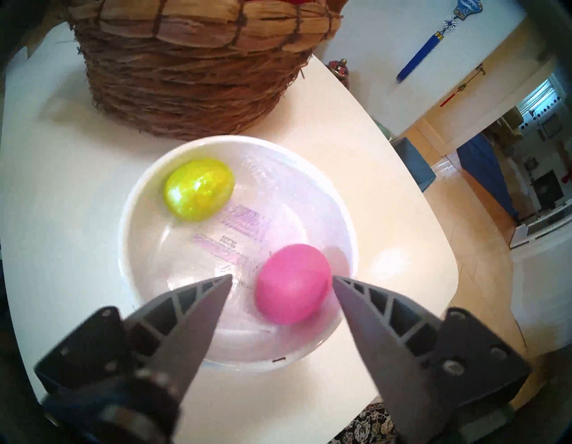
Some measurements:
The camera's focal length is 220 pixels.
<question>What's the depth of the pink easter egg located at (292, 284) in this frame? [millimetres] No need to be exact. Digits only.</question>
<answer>117</answer>
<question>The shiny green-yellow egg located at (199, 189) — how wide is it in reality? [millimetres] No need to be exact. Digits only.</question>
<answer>44</answer>
